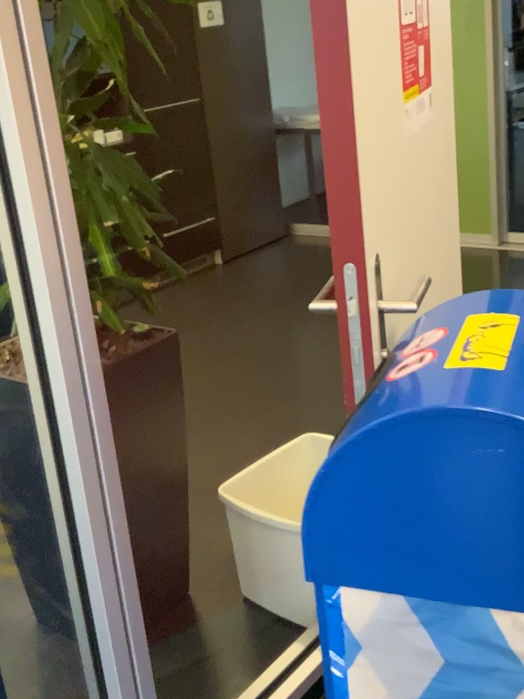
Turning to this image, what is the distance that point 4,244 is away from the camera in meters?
1.33

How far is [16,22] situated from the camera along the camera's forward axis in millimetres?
1187

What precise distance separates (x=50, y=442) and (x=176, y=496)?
846 millimetres

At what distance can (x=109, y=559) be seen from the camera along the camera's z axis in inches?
58.5

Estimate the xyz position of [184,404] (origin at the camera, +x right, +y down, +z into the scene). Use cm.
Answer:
(-18, 13, 209)

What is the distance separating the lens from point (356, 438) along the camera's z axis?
0.98m

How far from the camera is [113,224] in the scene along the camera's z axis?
1.88 m

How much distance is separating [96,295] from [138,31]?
1.96 feet

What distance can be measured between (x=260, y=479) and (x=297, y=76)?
1.06 metres

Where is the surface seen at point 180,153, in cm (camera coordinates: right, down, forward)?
(-18, -43, 191)

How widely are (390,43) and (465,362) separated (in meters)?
0.64

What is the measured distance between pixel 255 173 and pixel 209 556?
0.92m

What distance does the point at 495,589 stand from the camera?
0.96 m

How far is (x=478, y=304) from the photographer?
1.18m

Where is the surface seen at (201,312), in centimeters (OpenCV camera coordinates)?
(-14, -8, 203)

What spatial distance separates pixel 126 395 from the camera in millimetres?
2212

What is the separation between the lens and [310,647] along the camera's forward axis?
6.96 ft
